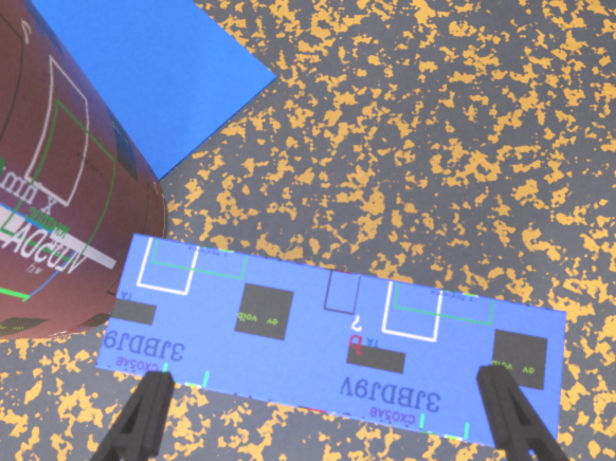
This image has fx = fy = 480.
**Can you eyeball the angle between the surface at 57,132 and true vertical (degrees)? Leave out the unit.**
3

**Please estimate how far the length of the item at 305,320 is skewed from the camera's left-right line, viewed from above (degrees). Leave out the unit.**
11

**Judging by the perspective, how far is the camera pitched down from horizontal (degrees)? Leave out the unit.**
73

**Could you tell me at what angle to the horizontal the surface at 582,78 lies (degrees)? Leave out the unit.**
0

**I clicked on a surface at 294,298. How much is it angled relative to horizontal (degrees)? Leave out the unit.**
0

